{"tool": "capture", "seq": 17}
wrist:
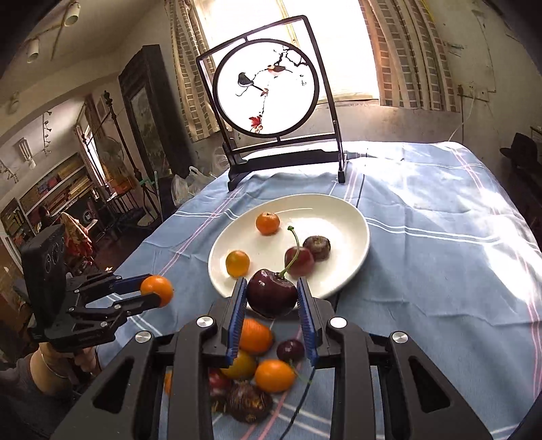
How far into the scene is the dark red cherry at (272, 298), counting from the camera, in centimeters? Around 11.1 centimeters.
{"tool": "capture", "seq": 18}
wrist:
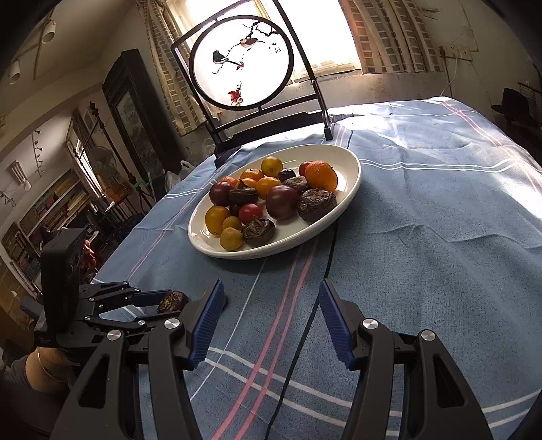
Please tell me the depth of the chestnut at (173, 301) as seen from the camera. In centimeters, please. Around 19.9 centimeters.
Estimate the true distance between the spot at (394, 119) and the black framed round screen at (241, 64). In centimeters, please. Around 43.4 centimeters.
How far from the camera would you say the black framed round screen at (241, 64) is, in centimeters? Around 43.2 centimeters.
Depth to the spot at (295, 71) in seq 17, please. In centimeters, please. Around 42.5 centimeters.
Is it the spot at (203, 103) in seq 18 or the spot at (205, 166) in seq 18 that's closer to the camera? The spot at (203, 103) in seq 18.
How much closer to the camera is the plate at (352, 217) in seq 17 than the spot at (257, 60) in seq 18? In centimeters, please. 9.6 centimeters.
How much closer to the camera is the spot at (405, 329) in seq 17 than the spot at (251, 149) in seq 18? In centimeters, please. 41.5 centimeters.
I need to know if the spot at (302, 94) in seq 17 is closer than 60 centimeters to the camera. Yes.
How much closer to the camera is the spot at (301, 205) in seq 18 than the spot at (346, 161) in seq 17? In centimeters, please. 35.7 centimeters.
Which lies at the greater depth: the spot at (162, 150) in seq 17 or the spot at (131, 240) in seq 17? The spot at (131, 240) in seq 17.
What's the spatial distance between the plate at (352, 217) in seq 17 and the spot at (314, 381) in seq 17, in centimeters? Around 25.1 centimeters.
